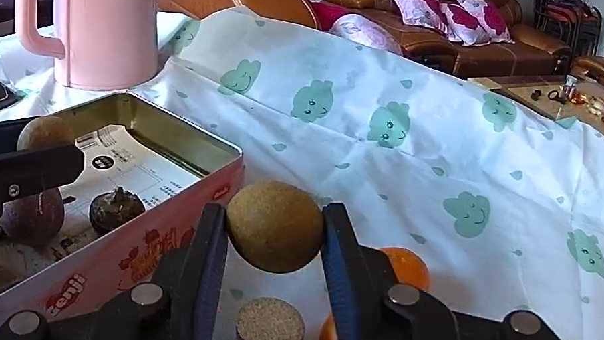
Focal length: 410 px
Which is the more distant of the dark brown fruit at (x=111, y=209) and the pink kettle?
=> the pink kettle
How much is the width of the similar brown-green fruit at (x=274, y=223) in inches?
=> approx. 1.0in
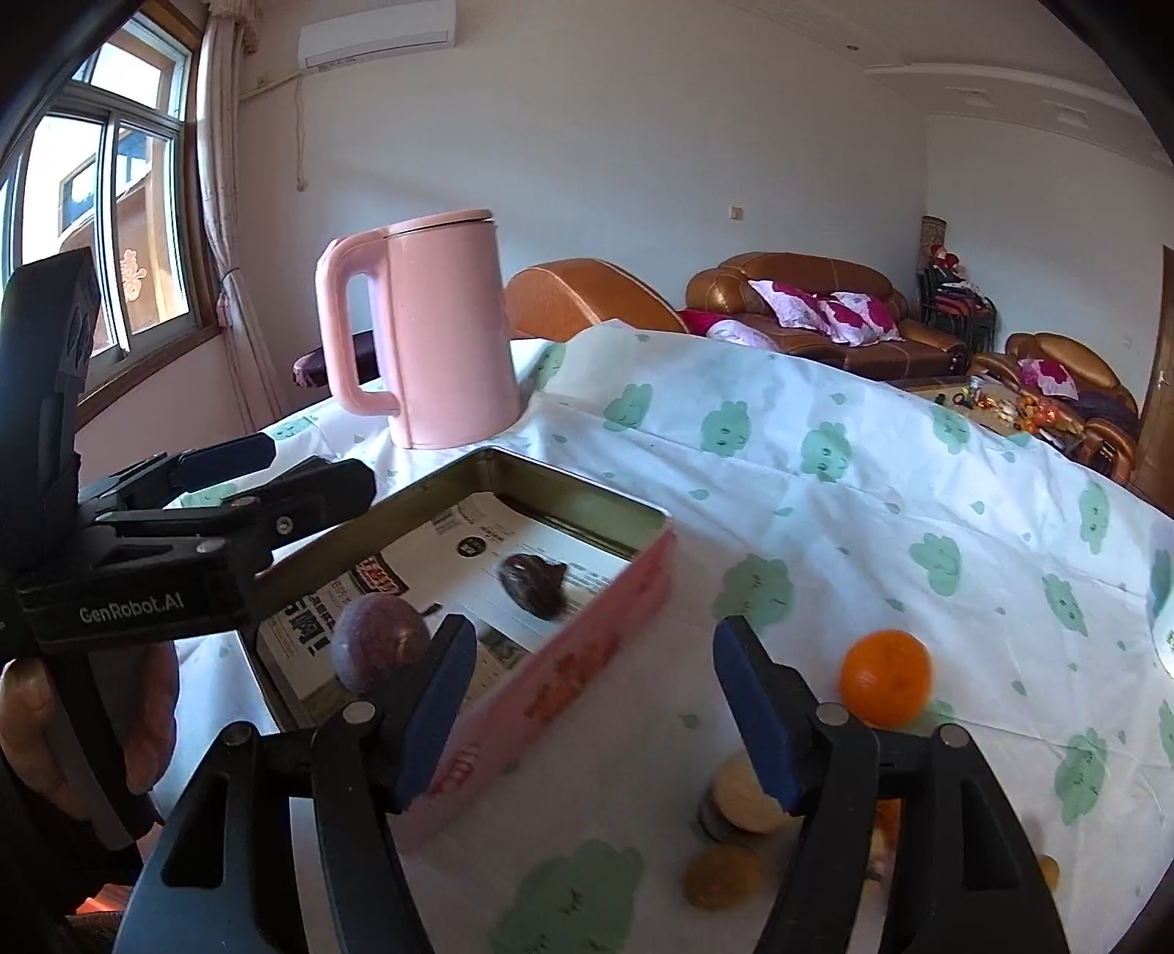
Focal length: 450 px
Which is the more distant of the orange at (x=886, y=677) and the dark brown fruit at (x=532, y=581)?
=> the dark brown fruit
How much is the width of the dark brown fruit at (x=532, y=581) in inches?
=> approx. 1.4in
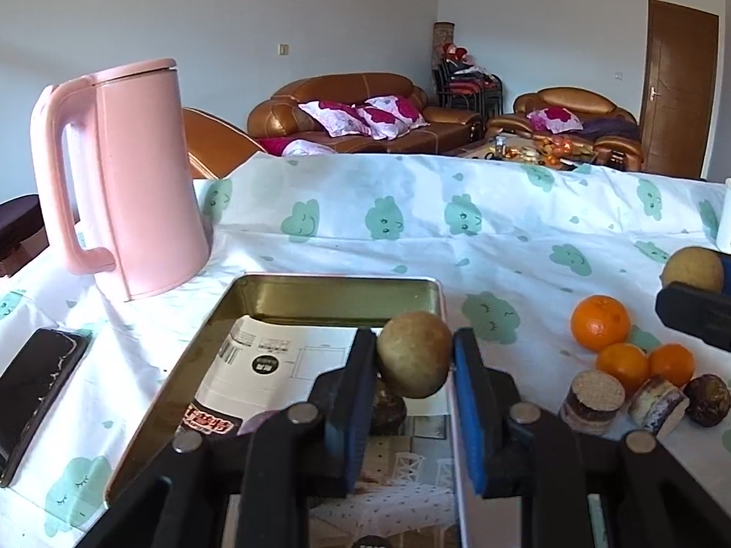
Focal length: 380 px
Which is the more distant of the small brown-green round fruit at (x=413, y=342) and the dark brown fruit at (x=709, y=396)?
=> the dark brown fruit
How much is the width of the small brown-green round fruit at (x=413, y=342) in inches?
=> approx. 0.8in
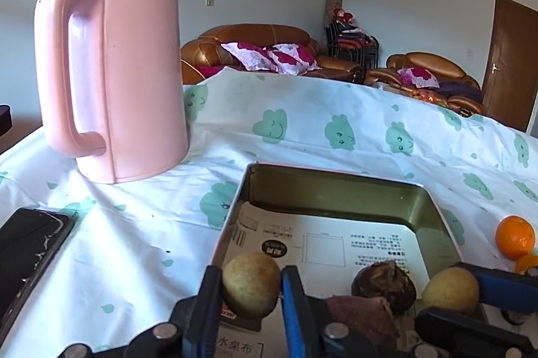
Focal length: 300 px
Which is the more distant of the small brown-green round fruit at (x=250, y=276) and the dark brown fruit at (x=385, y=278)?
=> the dark brown fruit
